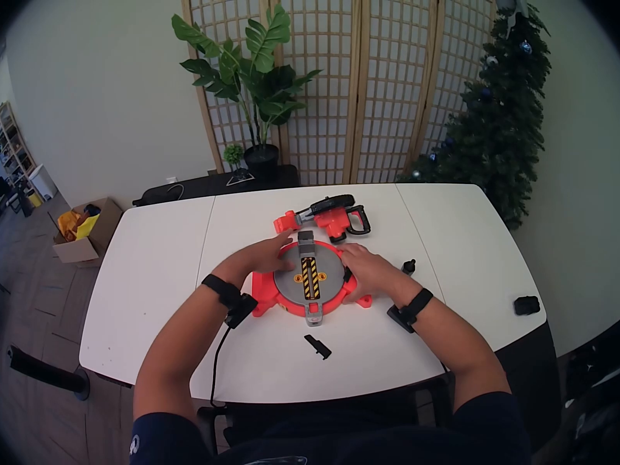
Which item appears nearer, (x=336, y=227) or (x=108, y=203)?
(x=336, y=227)

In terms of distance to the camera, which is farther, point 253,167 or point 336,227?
point 253,167

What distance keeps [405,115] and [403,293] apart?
3.729 ft

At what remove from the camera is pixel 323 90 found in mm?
1024

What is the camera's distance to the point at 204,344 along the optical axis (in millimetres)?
315

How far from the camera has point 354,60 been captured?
2.952 ft

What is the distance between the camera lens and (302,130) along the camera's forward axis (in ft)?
3.921

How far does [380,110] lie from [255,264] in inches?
43.26

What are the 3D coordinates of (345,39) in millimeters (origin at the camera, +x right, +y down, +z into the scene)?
(167, -885, 810)

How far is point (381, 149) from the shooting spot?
1298 millimetres

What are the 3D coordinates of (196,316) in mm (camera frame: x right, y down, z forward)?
(-166, 124, 306)

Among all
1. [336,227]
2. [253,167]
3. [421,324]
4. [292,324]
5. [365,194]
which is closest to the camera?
[421,324]

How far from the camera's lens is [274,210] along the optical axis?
64.2 centimetres

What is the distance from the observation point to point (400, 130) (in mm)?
1211

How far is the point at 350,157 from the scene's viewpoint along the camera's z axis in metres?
1.321

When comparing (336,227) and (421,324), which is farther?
(336,227)

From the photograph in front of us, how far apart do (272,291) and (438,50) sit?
1.359m

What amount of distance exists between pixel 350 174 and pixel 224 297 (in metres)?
1.213

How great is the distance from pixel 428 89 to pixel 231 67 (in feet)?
3.322

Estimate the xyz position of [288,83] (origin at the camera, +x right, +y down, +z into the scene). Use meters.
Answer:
(-0.095, -0.697, 0.951)

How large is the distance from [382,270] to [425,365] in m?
0.224

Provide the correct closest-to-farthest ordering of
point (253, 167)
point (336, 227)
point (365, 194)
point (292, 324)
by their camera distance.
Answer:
1. point (292, 324)
2. point (336, 227)
3. point (365, 194)
4. point (253, 167)

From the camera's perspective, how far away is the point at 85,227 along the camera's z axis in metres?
1.126
